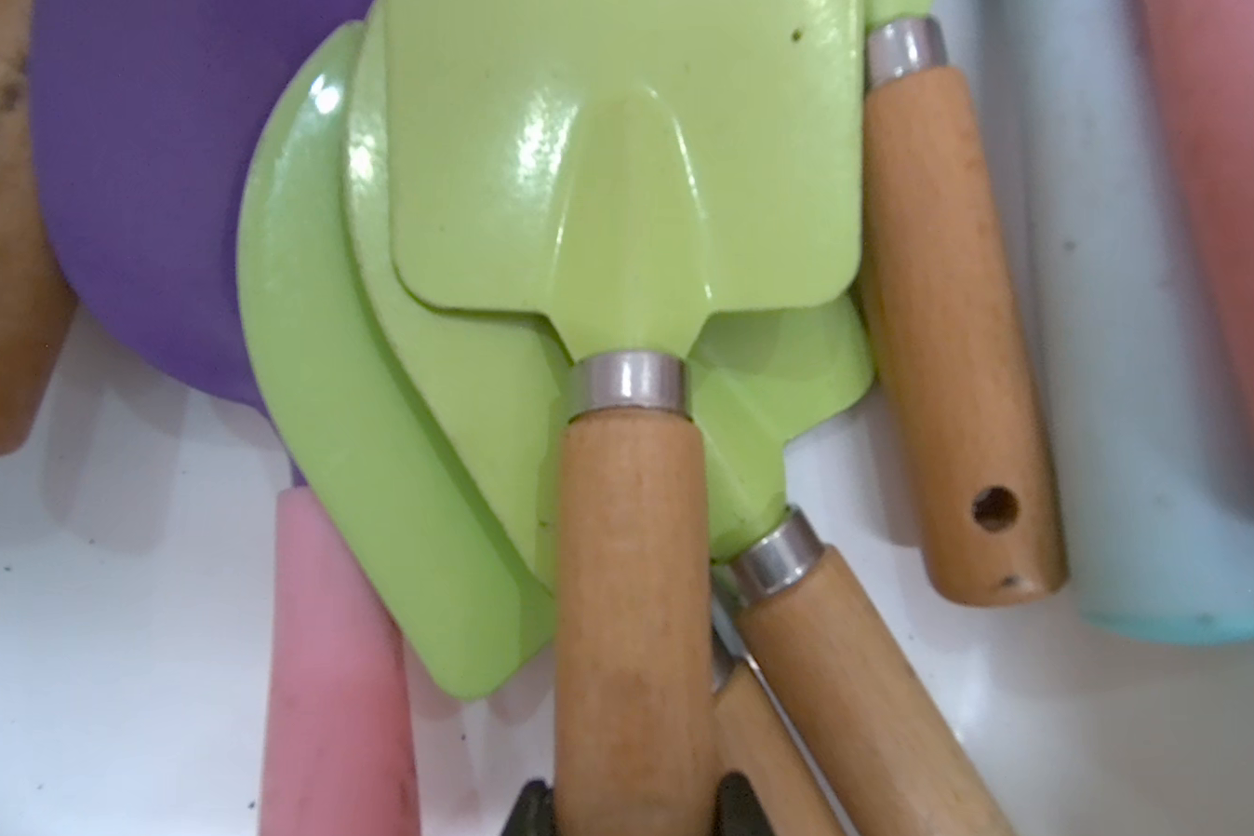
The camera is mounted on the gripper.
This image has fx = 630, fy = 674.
the wooden handle at (940,302) long side: 78 mm
the wooden handle at (940,302) z-depth: 96 mm
